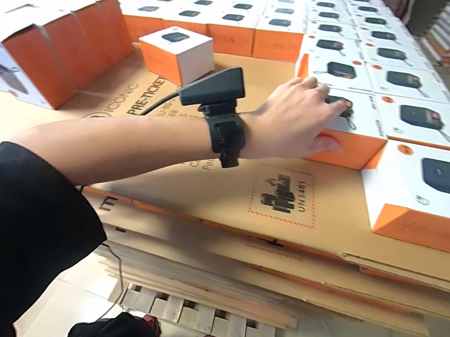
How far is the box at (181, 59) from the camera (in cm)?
42.6
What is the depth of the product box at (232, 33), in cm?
51.2
